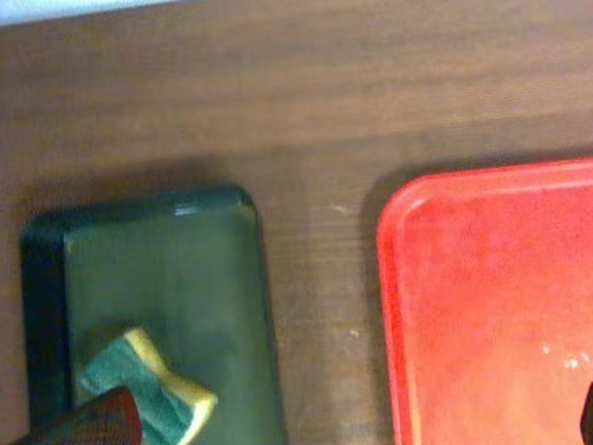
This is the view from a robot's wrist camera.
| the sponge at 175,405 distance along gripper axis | 17.2 centimeters. |
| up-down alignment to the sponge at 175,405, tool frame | Down: 17.4 centimeters. |
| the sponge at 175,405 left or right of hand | Left. |
